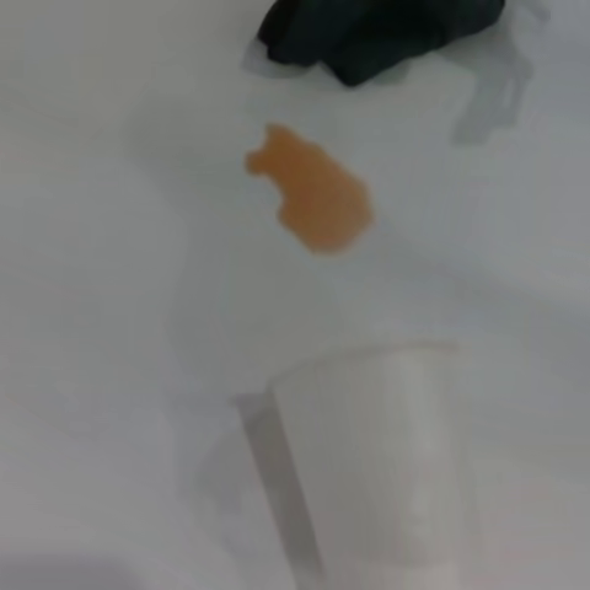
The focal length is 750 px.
**Question:** How big is the stain along its longest side in cm?
**Answer:** 6.6 centimeters.

**Question:** Tell me the distance from the viewpoint to the stain. Give it in cm.
**Answer:** 36.1 centimeters.

